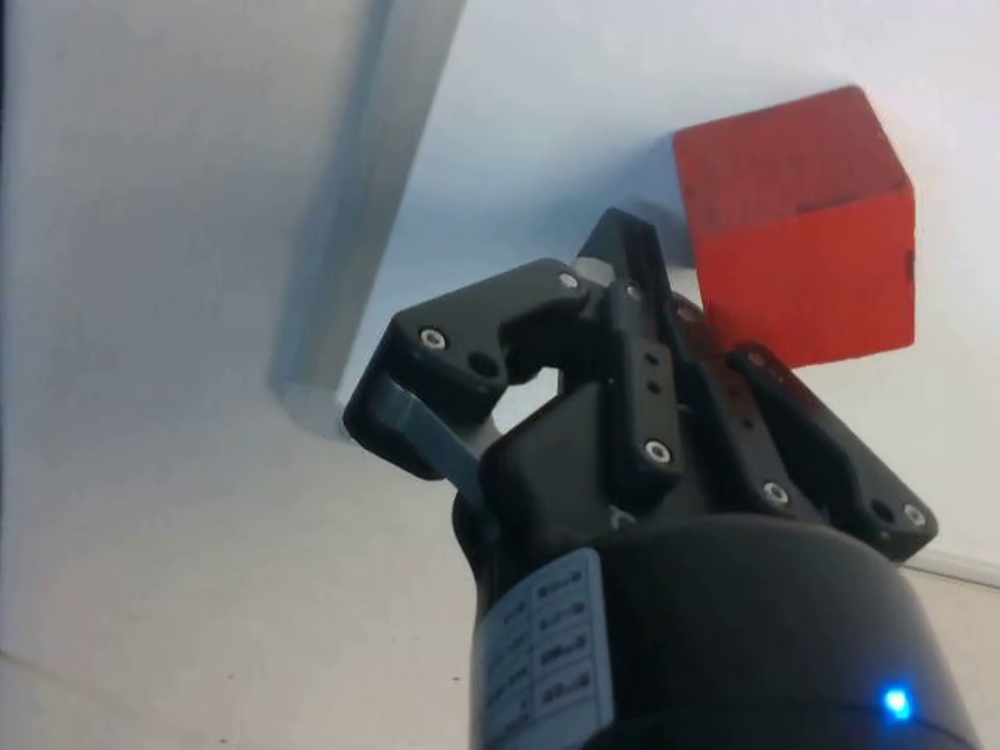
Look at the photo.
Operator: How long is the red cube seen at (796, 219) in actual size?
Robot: The true length of the red cube seen at (796, 219), not its pixel size, is 7.2 centimeters.
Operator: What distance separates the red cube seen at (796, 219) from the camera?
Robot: From the lens, the red cube seen at (796, 219) is about 21.8 centimeters away.
